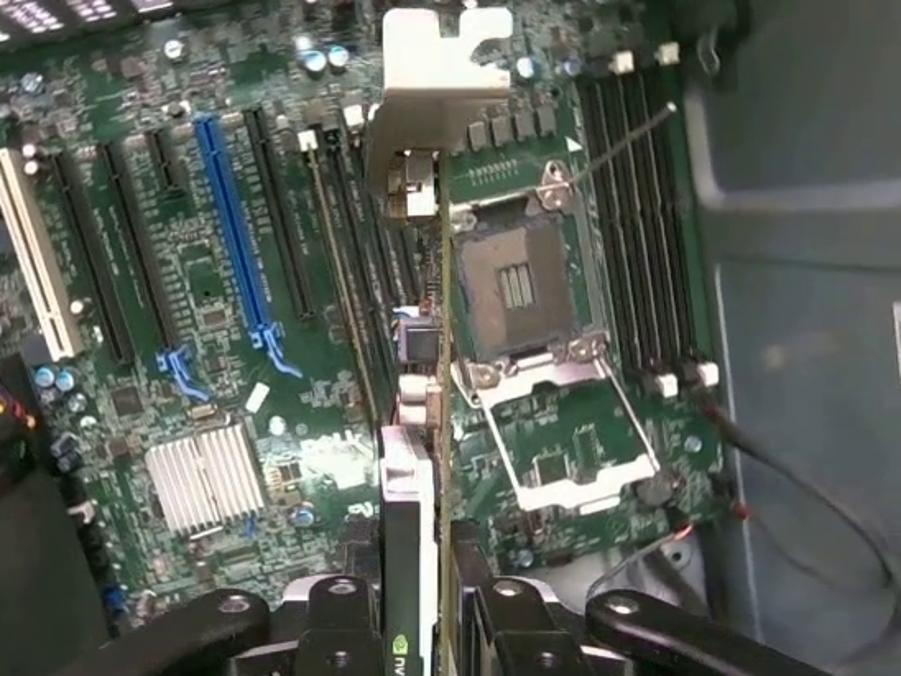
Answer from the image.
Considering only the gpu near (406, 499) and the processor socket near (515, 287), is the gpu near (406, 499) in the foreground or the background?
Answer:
The foreground.
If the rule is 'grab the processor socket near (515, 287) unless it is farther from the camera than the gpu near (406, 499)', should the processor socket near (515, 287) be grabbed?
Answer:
No.
